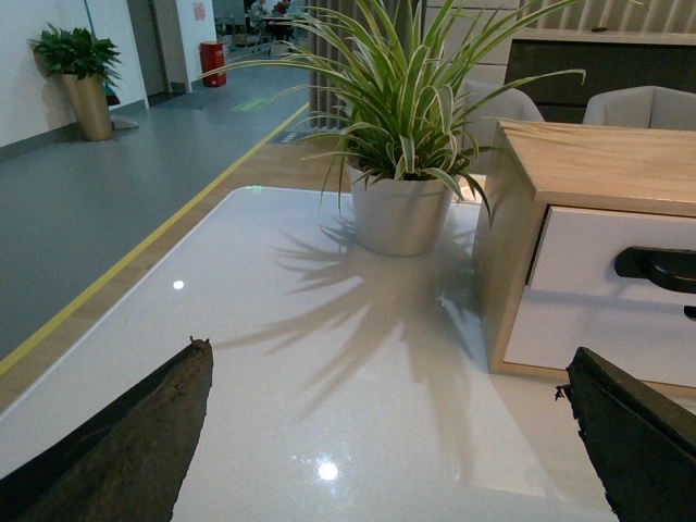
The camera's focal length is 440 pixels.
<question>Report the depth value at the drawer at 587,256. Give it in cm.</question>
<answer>36.0 centimetres</answer>
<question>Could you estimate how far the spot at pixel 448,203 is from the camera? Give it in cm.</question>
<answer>63.7 centimetres</answer>
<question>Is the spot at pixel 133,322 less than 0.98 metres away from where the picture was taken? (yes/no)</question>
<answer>Yes</answer>
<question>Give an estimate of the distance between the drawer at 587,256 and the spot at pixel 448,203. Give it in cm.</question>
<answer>29.4 centimetres</answer>
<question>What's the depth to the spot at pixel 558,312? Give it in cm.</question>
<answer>40.1 centimetres</answer>
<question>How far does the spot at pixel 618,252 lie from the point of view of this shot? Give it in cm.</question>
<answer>35.5 centimetres</answer>
